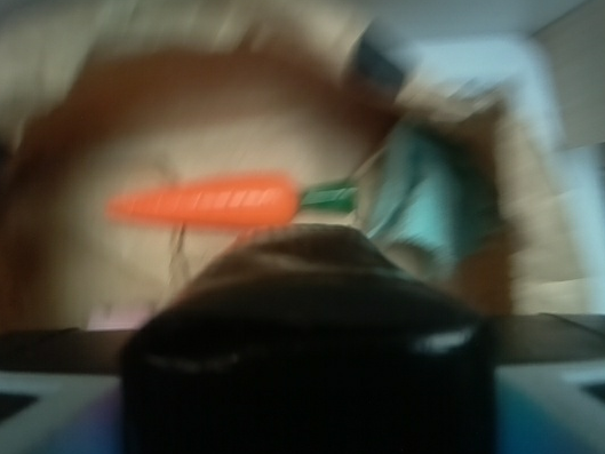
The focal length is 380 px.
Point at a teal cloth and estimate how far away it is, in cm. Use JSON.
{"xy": [436, 206], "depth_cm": 16.8}
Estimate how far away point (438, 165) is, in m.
0.177
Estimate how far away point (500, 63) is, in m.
0.230
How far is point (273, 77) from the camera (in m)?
0.195
